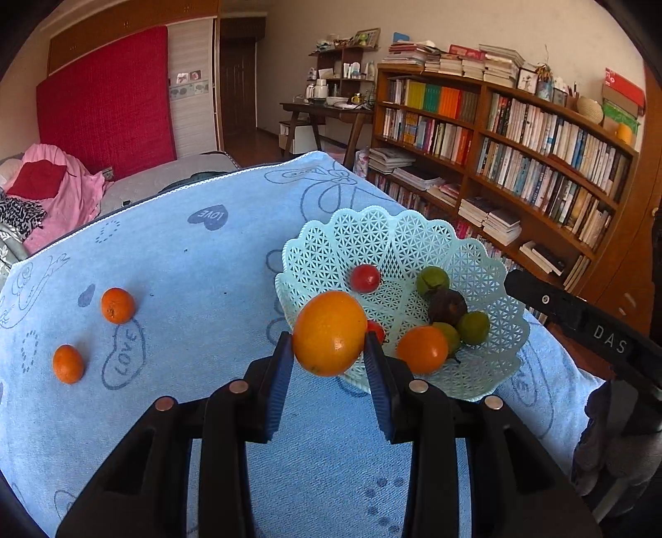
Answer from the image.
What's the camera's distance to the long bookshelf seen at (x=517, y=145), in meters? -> 0.835m
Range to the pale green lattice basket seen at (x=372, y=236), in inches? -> 10.8in
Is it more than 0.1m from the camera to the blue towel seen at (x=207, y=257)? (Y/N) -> Y
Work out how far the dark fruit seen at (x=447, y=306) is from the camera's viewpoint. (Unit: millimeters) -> 206mm
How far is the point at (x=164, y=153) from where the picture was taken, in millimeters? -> 2194mm
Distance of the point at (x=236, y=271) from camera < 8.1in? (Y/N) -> N
